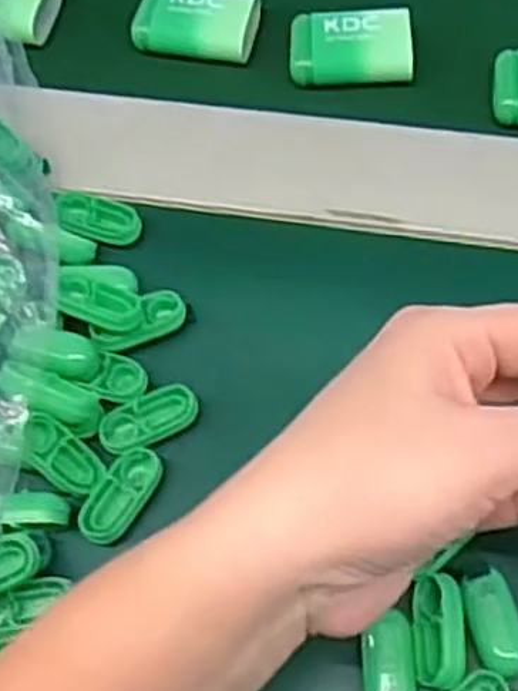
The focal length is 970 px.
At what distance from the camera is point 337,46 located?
40.0 centimetres

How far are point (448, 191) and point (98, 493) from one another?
171 millimetres

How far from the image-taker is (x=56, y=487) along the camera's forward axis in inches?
12.58

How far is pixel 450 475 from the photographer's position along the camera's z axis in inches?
8.70

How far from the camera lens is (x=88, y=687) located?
0.712 ft

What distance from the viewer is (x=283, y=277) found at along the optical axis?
36.4cm

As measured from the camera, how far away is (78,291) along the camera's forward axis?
1.137 ft

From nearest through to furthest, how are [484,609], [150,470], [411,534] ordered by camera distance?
[411,534] < [484,609] < [150,470]

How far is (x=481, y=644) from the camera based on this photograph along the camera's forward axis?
28.7 cm

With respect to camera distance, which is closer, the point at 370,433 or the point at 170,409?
the point at 370,433

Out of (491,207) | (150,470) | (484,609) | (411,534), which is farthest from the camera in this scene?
(491,207)

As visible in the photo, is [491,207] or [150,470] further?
[491,207]

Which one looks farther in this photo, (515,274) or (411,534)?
(515,274)

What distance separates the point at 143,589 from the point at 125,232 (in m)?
0.174

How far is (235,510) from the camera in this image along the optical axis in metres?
0.230

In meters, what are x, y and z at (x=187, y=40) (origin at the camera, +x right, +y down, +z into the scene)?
(-0.030, -0.128, 0.411)

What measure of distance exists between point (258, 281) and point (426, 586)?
0.130 metres

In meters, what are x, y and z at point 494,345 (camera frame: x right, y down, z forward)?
(0.063, 0.000, 0.256)

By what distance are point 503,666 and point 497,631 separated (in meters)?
0.010

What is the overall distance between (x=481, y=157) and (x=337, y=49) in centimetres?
7.7

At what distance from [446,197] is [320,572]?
18.8 centimetres

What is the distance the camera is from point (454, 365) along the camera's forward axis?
24.6 centimetres

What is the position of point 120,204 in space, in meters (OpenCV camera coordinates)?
(-0.052, -0.053, 0.369)
